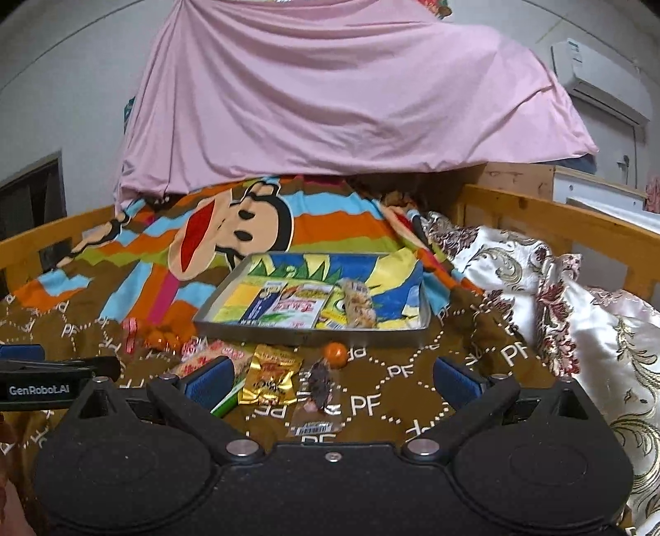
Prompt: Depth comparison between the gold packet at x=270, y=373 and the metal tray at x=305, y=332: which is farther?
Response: The metal tray.

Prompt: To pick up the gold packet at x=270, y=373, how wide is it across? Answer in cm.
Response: 5.6 cm.

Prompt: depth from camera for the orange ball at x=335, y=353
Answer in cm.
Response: 37.6 cm.

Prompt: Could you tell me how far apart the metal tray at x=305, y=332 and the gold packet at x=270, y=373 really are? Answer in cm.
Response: 8.3 cm.

